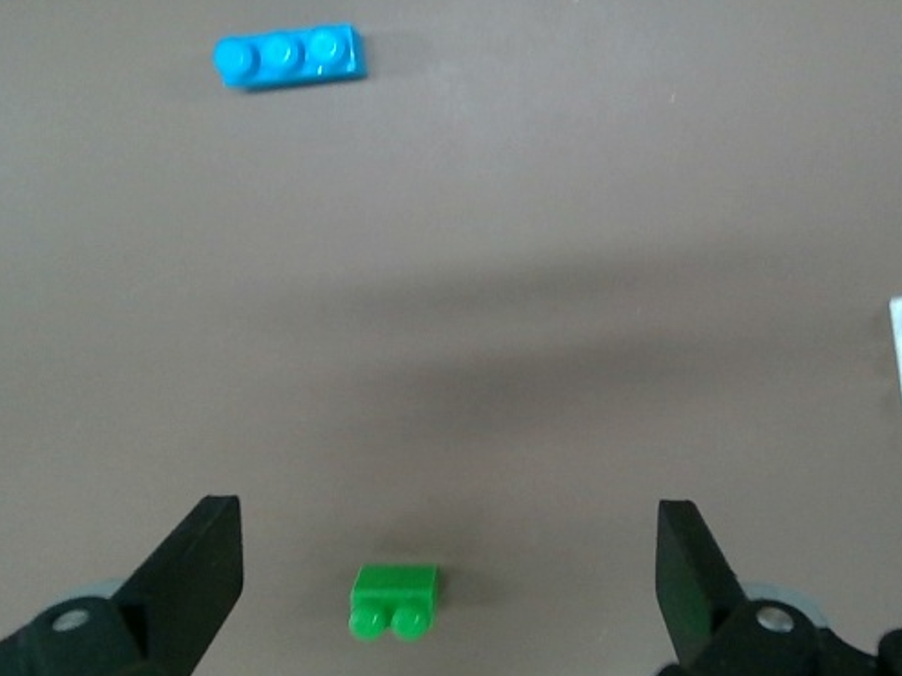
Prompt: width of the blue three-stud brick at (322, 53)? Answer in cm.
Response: 3.6 cm

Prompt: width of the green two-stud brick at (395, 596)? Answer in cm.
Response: 6.4 cm

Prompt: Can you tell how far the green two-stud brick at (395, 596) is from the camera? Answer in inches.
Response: 21.1 in

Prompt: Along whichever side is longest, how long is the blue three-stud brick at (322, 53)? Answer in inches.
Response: 3.8 in

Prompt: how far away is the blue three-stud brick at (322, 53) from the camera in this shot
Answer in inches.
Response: 18.6 in

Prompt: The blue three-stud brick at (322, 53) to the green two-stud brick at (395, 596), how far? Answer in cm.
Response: 40.2 cm

